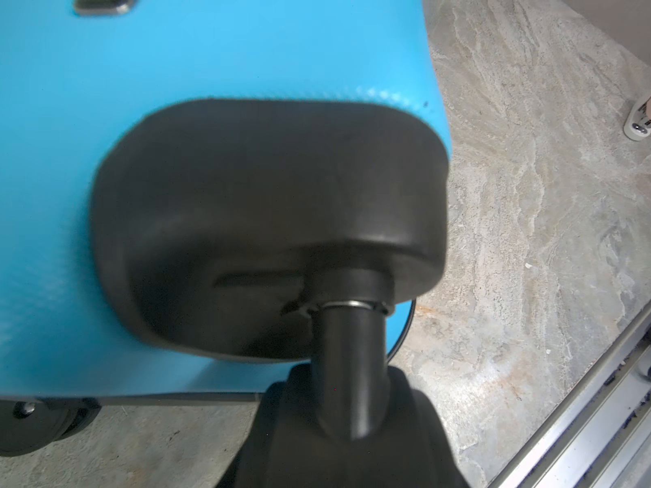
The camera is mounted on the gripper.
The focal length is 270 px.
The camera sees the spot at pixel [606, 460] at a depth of 22.2cm.
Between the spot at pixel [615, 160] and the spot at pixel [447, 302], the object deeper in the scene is the spot at pixel [615, 160].
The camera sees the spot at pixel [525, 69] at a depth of 39.1cm.
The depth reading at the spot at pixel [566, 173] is 33.0cm.
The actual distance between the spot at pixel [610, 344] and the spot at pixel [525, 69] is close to 35.4cm.
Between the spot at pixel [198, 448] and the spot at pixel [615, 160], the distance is 55.5cm.
